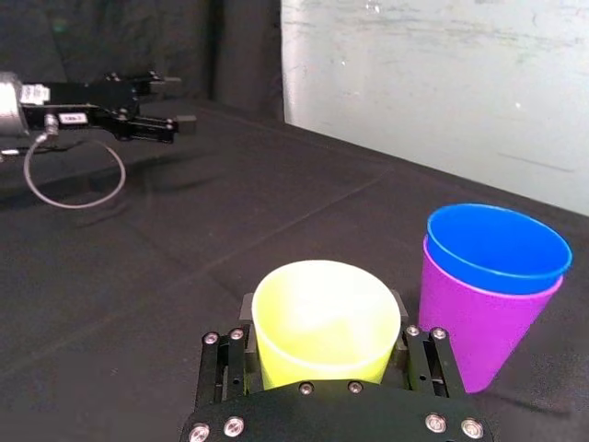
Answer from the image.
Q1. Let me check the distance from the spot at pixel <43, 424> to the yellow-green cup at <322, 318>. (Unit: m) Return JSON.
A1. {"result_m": 0.157}

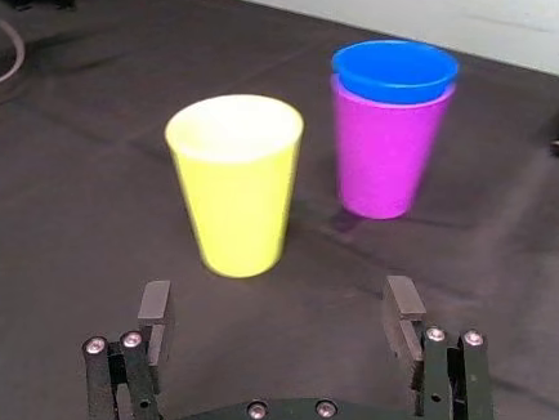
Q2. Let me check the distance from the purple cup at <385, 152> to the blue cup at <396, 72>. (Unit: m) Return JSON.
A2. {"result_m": 0.059}

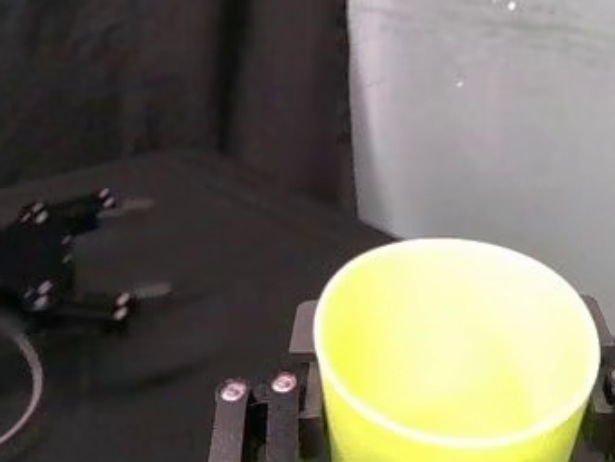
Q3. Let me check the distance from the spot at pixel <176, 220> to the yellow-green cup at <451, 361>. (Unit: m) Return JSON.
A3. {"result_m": 0.585}

